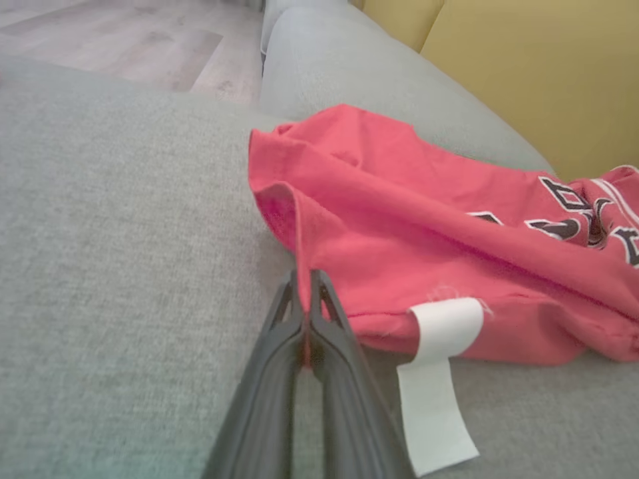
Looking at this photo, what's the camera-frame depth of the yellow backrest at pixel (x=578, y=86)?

69.9 cm

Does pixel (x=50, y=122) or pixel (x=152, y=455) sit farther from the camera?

Pixel (x=50, y=122)

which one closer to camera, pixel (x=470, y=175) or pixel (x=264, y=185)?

Pixel (x=264, y=185)

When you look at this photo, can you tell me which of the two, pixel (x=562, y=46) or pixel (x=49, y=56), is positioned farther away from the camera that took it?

Pixel (x=49, y=56)

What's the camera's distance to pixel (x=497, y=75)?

93.7 cm

